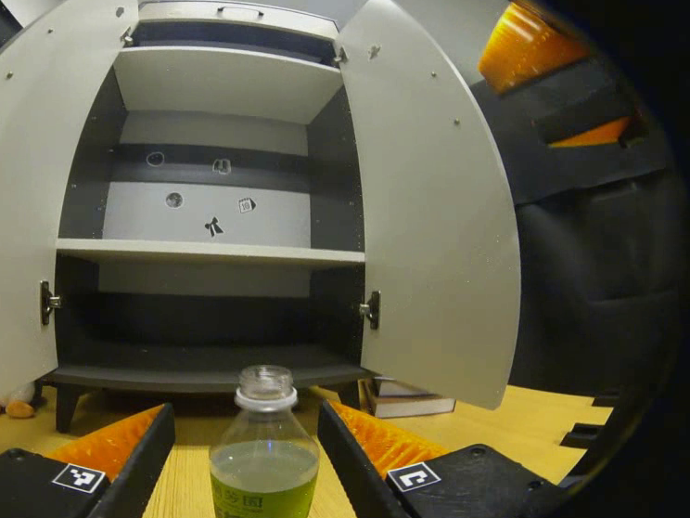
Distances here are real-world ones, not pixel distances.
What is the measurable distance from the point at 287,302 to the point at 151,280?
0.998ft

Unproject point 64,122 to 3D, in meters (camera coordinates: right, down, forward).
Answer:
(-0.301, -0.199, 0.196)

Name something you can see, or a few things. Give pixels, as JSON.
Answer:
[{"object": "plush toy", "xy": [12, 399]}, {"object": "clear bottle", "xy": [263, 485]}]

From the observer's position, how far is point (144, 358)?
1.252 feet

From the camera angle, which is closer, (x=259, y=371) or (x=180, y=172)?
(x=259, y=371)

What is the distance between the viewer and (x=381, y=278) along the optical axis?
436 millimetres

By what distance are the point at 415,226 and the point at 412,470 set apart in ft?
1.095

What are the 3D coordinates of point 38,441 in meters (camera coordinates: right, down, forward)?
(-0.399, 0.299, 0.165)

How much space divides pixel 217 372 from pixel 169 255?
0.688ft

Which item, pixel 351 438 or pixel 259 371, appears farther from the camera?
pixel 259 371

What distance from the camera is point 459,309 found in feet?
1.013

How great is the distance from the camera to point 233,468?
10.8 cm

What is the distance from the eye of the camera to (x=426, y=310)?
1.158ft

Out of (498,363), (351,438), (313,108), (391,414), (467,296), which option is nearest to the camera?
(351,438)

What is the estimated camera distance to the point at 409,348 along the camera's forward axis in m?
0.369

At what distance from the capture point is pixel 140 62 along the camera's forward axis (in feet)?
1.164

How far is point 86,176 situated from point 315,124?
53.9 cm

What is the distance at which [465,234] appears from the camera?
308 mm
